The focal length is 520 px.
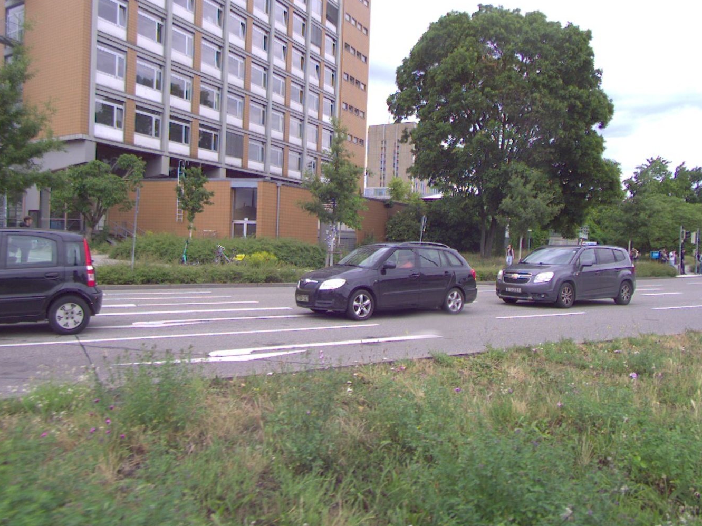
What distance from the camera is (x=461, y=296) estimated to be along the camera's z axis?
1168 cm

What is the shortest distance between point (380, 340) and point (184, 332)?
2777 mm

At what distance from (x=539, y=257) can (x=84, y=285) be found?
11.4 m

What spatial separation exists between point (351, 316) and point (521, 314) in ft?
11.9

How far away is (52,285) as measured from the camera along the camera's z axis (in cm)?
705

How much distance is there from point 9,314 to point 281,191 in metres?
28.5

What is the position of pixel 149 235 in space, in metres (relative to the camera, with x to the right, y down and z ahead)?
(-11.04, -1.42, 27.47)

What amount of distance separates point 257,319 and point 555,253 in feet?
34.0

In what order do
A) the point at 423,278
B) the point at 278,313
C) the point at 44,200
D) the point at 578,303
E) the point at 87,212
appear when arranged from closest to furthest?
the point at 278,313 < the point at 423,278 < the point at 578,303 < the point at 44,200 < the point at 87,212

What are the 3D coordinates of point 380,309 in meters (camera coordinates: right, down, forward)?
(0.59, 0.92, 10.95)

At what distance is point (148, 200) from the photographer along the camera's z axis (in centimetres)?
3628

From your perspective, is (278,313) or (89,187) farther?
(89,187)

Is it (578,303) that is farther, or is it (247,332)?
(578,303)

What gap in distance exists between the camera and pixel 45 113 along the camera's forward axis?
48.9 ft

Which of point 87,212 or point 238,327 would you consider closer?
point 238,327

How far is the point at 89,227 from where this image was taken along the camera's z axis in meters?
33.6

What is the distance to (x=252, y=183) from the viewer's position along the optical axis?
109 feet

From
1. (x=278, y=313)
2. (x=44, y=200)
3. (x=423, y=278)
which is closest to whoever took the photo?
(x=278, y=313)

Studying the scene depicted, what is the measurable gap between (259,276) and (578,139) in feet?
87.4

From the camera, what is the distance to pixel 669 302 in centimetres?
1472

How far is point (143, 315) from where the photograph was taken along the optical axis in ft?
29.4

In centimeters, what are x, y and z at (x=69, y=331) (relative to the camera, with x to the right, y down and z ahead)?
(-400, 94, 708)

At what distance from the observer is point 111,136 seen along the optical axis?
35.7 meters
